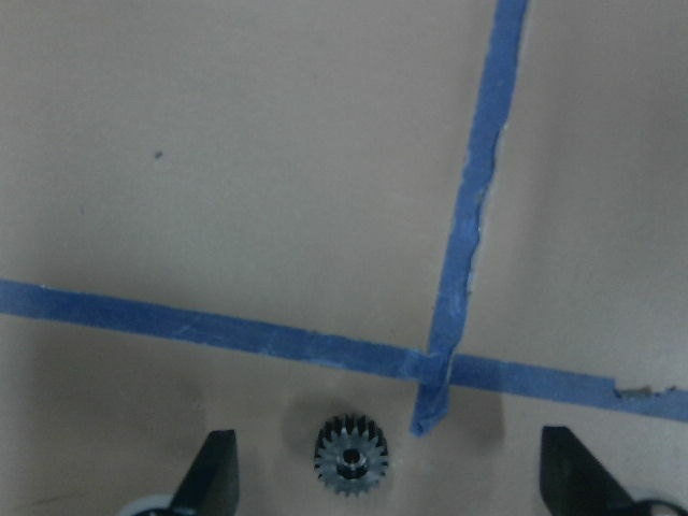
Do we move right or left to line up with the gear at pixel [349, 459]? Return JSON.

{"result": "left"}

